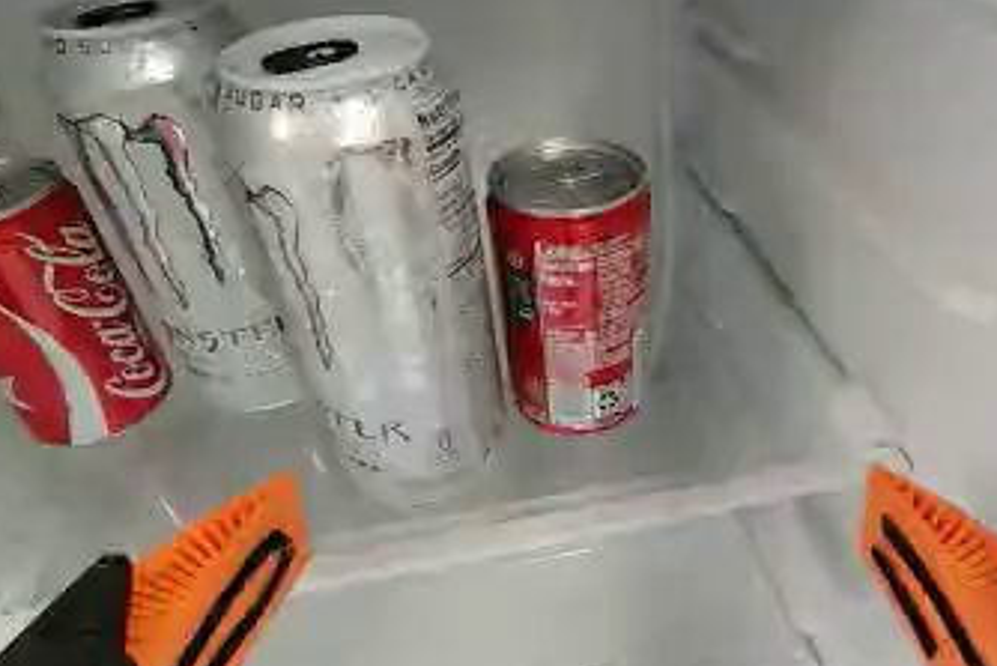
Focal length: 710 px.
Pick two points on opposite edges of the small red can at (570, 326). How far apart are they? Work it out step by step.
Actual size ≈ 11.0 cm
Opposite edges: (570, 141), (570, 431)
Size in pixels = 431 - 141 = 290 px
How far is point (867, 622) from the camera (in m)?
0.323
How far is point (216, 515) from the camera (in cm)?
15.3
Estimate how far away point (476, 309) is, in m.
0.234
